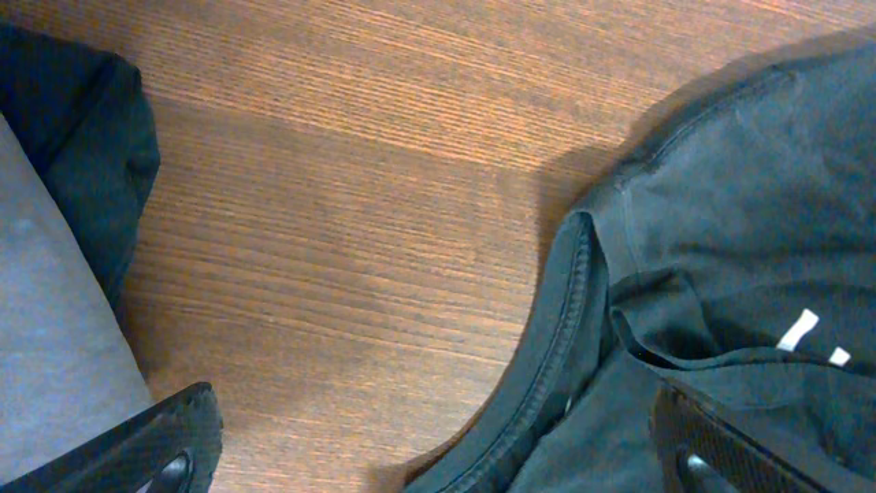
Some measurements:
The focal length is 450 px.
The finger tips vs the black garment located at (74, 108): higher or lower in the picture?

Lower.

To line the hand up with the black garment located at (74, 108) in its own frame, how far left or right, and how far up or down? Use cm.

13.9 cm left; 4.6 cm up.

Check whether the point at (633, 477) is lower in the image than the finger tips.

Yes.

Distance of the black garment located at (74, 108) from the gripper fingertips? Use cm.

18.0 cm.

